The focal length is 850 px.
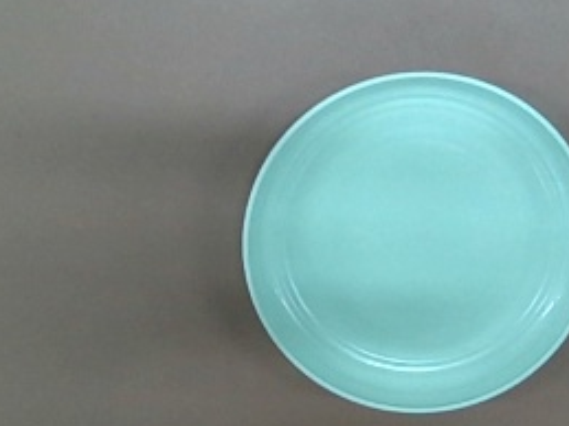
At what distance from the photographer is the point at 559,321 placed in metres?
0.477

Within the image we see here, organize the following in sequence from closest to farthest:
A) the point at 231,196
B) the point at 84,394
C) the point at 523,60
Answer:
the point at 523,60, the point at 231,196, the point at 84,394

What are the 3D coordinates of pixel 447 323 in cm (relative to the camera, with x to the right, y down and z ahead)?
(9.8, 6.6, 50.0)

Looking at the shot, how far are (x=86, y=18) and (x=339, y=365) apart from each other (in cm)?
24.2

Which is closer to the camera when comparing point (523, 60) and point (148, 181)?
point (523, 60)

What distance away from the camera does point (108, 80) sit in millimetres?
490

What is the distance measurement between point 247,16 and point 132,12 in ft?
0.205

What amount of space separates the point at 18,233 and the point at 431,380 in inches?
10.12

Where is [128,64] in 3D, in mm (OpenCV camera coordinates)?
(-85, -82, 487)

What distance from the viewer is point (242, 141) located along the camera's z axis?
0.491 m

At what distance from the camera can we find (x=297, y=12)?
472mm

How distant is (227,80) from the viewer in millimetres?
484

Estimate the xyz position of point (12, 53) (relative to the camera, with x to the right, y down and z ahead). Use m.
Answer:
(-0.149, -0.088, 0.492)

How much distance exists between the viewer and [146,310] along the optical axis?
0.519m

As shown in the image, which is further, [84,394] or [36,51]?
[84,394]

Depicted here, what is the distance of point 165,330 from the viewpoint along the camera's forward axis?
0.521m

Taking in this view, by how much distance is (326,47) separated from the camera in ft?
1.558

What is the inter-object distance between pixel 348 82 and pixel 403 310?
138mm

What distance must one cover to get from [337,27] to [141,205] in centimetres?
15.2

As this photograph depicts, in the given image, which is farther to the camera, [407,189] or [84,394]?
[84,394]

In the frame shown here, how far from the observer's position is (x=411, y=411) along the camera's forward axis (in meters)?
0.492

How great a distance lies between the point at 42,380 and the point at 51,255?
0.081 meters

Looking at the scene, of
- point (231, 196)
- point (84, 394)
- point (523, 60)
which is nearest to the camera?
point (523, 60)
